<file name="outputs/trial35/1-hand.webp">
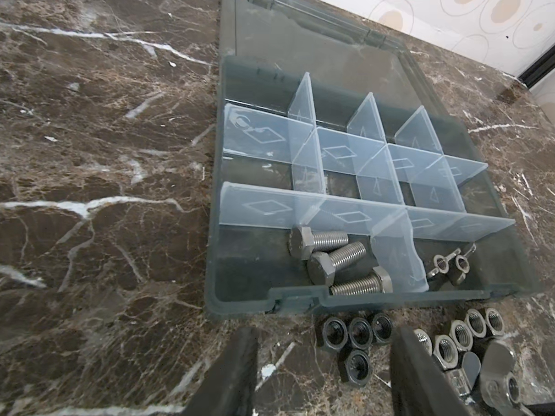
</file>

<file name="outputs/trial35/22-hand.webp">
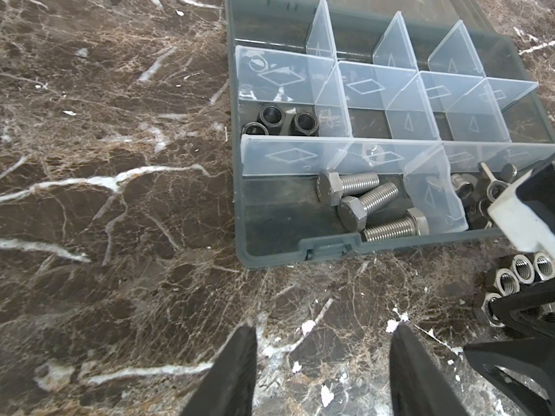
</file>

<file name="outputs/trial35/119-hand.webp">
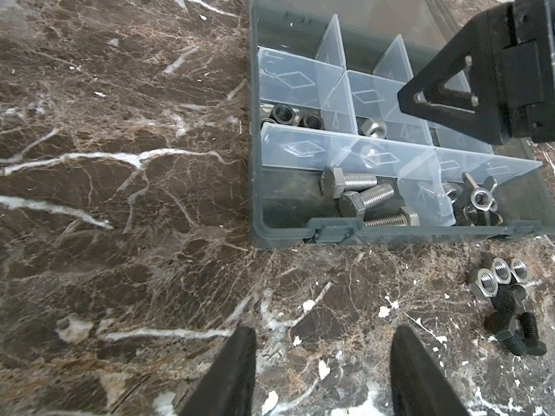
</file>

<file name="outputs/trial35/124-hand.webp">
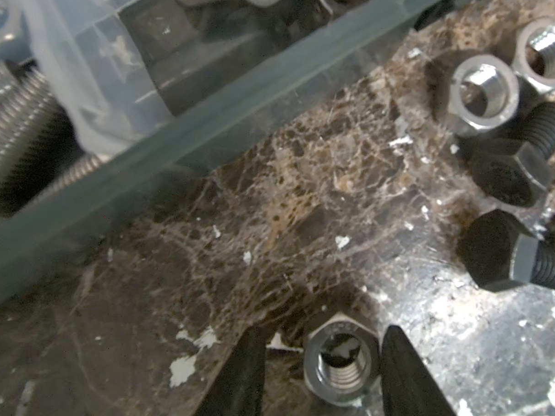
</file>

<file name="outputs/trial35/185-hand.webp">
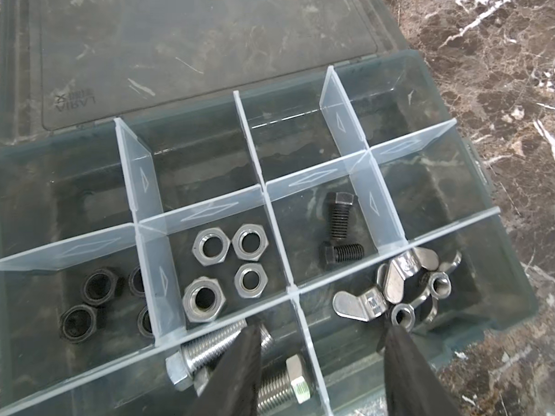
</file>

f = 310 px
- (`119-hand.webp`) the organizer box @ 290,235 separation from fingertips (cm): 10.0
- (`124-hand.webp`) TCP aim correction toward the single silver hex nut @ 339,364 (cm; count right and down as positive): [0.6, 1.2]
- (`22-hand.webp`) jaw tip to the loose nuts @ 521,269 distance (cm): 25.7
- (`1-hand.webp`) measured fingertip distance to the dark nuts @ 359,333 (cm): 16.5
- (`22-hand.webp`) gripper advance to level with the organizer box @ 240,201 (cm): 9.0
